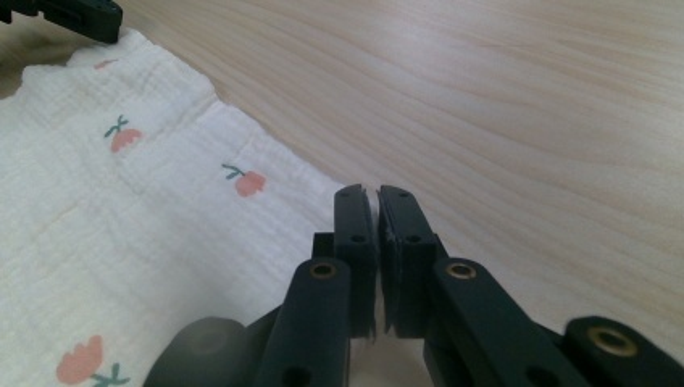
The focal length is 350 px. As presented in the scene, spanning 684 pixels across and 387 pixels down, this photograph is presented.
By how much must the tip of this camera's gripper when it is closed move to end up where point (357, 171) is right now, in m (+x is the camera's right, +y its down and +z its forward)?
(-0.002, -0.018, 0.039)

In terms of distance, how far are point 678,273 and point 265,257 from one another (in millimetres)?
131

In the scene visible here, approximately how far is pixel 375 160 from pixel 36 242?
0.494ft

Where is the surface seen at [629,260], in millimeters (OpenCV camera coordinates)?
(94, 21, 112)

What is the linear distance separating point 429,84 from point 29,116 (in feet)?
0.754

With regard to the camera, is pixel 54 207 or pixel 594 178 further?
pixel 54 207

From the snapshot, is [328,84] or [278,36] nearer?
[328,84]

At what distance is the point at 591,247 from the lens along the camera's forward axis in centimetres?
11.7

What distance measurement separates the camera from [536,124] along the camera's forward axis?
147 mm

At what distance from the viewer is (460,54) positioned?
0.584ft

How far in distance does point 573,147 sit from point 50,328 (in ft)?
0.657

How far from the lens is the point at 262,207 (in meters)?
0.139

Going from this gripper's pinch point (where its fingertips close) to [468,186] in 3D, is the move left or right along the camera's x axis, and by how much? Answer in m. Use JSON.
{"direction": "right", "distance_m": 0.041}

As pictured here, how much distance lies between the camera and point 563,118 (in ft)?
0.480

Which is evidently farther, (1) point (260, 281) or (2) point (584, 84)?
(2) point (584, 84)

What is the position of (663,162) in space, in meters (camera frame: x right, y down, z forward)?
(0.119, -0.012, 0.128)

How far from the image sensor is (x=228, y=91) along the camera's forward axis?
0.197 metres

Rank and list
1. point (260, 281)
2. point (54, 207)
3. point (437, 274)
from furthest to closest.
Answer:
point (54, 207)
point (260, 281)
point (437, 274)

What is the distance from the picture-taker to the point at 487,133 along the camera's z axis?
0.149 meters

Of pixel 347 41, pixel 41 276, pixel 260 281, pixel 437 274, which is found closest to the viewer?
pixel 437 274

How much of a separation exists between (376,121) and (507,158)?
59mm

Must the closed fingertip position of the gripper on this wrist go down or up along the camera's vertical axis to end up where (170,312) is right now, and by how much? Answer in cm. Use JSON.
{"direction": "down", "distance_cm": 2.9}

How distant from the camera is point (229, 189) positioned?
0.493 ft

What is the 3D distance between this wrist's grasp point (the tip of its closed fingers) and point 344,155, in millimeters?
52

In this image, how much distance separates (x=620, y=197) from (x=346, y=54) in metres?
0.144

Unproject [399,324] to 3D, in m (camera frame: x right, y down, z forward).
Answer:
(0.013, 0.029, 0.078)

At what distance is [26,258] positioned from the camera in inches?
5.65
